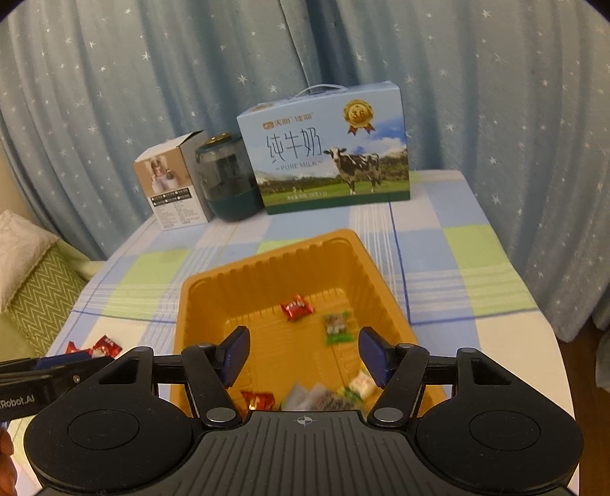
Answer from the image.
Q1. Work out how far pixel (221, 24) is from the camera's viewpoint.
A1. 51.7 cm

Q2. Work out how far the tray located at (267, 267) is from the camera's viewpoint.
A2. 33.1 cm

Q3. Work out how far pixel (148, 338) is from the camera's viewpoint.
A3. 36.4 cm

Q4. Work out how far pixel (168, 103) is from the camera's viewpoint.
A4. 62.7 cm

